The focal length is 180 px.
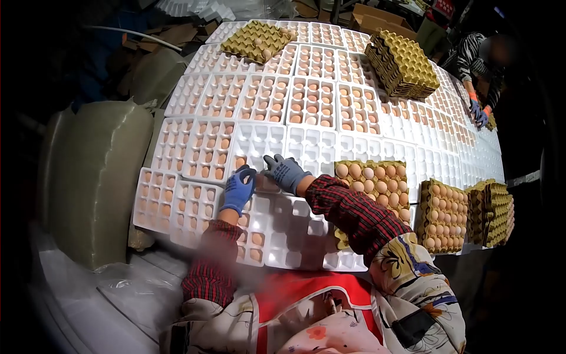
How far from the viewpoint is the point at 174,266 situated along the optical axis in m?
0.80

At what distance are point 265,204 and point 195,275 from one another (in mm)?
402

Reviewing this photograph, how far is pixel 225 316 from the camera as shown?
0.743 feet

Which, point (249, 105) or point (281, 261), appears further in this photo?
point (249, 105)

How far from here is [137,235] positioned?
572 mm

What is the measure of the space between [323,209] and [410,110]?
680mm

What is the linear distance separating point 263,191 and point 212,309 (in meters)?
0.41

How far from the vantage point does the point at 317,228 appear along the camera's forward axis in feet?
2.06

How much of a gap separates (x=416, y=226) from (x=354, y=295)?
0.52 m

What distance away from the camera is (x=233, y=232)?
1.362 feet

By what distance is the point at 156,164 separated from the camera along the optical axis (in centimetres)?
65.6

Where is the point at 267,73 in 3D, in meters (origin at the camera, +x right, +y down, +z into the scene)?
(-0.050, -0.441, 0.682)

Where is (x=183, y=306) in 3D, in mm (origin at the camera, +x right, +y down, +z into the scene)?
(-173, 233, 228)

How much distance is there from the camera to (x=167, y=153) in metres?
0.65

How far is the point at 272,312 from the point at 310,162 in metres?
0.49

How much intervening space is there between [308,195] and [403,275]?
279 millimetres

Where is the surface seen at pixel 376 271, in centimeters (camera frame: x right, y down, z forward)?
(17.2, 16.6, 25.3)

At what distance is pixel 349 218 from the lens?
1.134 feet

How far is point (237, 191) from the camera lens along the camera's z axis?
1.563 feet
